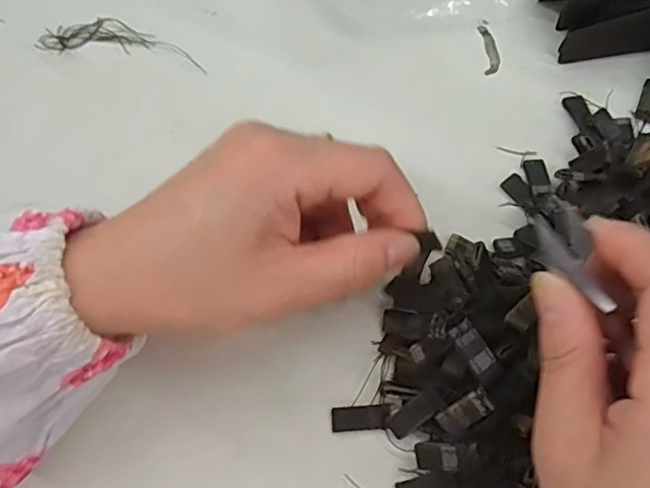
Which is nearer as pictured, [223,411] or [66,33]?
[223,411]

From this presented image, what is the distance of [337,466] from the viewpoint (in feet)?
0.75

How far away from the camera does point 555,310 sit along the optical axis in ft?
0.57

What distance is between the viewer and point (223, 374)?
24.0 cm

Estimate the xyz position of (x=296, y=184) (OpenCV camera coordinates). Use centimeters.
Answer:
(-0.9, -1.9, 18.1)

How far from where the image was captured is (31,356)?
0.585 ft

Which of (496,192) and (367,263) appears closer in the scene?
(367,263)

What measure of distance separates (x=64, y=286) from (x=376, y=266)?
0.10 m

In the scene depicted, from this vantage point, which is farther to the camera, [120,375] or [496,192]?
[496,192]

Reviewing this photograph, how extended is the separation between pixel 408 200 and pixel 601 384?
0.09 metres

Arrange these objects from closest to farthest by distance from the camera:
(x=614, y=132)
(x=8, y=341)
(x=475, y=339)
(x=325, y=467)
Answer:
(x=8, y=341) < (x=475, y=339) < (x=325, y=467) < (x=614, y=132)

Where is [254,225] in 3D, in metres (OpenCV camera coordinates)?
(-0.022, -0.006, 0.182)

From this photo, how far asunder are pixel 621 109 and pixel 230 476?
0.808 ft

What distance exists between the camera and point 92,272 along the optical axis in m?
0.18

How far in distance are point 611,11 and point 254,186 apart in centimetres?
19.8

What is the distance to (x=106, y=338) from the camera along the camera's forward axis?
0.19 m

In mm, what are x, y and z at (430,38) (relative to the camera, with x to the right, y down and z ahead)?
(55, -107, 294)

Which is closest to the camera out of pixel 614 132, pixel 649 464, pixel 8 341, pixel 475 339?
pixel 649 464

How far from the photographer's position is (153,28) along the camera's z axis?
0.993ft

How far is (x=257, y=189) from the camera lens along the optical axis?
0.18 metres

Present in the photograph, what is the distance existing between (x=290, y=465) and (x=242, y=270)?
9.3 cm

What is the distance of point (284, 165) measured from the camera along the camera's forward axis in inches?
7.16

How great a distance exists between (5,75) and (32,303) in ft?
0.56
